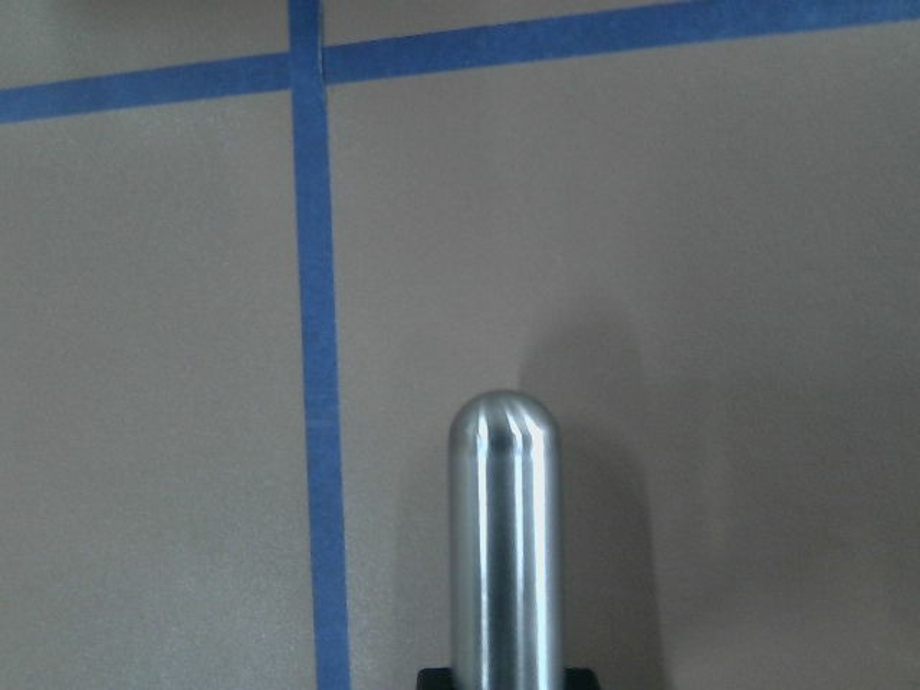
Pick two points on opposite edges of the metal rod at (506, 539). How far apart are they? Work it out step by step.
Real size ≈ 2.4 cm
Edge pixels: (452, 541), (558, 539)
Apparent size = sqrt((558 - 452)^2 + (541 - 539)^2) = 106 px
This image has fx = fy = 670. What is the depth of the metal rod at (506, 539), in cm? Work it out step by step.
Distance = focal length * real size / apparent size = 670 * 2.4 / 106 = 15.2 cm
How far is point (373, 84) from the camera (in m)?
0.17
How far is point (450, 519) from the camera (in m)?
0.16
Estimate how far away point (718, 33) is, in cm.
15.2
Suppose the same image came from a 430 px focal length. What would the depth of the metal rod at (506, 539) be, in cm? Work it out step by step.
Distance = focal length * real size / apparent size = 430 * 2.4 / 106 = 9.7 cm
